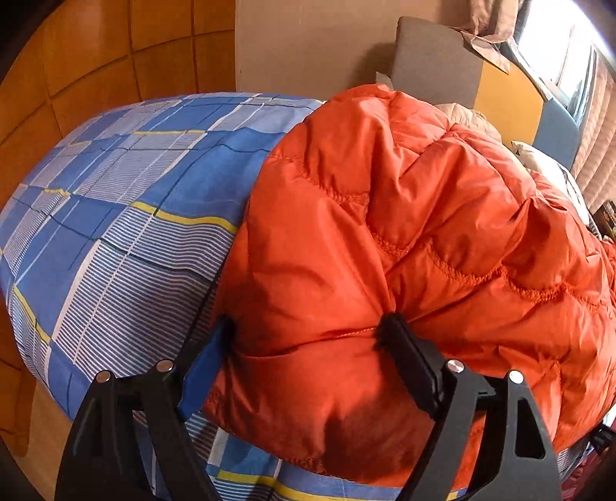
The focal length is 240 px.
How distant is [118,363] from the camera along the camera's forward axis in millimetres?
111

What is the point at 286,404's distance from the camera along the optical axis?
0.258 feet

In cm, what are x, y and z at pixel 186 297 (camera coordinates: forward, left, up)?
(14.8, 8.3, -2.7)

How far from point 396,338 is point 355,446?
1.89 inches

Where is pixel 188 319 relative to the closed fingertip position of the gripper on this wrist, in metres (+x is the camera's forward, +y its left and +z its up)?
(0.009, 0.078, -0.006)

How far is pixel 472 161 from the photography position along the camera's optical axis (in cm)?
9.6

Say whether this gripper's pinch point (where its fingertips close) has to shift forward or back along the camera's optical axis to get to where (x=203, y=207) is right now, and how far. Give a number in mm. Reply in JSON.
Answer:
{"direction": "forward", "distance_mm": 60}

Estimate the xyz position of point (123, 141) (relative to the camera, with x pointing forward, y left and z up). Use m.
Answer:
(0.290, 0.327, 0.206)

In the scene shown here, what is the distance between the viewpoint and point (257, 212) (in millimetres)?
106

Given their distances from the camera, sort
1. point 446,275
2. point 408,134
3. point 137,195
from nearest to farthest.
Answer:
point 446,275
point 408,134
point 137,195

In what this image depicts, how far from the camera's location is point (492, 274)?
0.288ft

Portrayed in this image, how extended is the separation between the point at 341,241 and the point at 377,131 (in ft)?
0.207

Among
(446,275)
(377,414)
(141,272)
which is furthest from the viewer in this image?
(141,272)

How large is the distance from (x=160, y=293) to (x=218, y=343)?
90 mm

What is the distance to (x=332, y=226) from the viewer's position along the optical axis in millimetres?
102

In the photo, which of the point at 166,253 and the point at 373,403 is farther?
the point at 166,253

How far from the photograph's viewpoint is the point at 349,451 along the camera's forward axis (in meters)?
0.069

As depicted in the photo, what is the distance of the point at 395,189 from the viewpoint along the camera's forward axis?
0.102 m

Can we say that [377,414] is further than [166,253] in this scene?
No

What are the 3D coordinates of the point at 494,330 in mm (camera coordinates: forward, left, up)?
(80, -85, -33)

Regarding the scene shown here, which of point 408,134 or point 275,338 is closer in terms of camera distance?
point 275,338

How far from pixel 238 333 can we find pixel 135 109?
627mm

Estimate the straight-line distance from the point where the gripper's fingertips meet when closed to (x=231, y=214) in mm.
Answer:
106

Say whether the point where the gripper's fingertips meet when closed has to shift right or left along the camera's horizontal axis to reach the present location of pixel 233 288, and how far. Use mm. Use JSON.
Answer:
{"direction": "left", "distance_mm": 34}

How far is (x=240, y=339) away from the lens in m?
0.099

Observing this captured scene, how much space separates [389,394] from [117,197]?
311 mm

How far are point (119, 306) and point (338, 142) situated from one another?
0.185 metres
